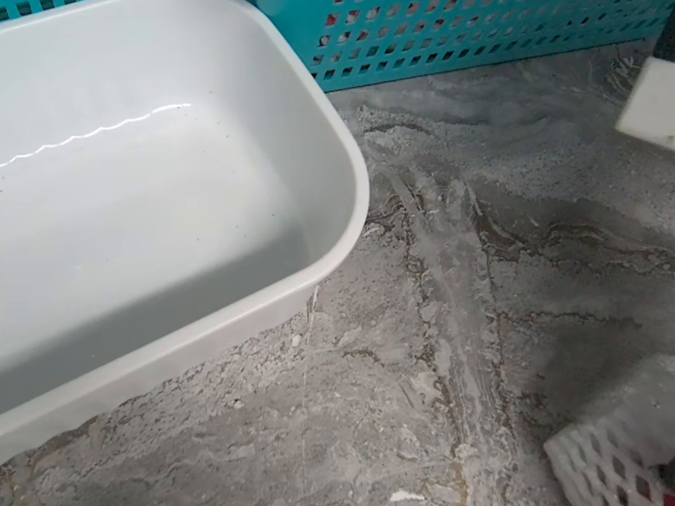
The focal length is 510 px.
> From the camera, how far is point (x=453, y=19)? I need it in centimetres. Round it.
29 cm
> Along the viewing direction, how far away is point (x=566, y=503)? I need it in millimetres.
227 mm
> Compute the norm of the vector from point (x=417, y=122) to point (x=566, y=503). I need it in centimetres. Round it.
20 cm
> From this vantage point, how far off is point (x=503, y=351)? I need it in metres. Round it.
0.26 m
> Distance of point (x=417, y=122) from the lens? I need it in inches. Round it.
13 in
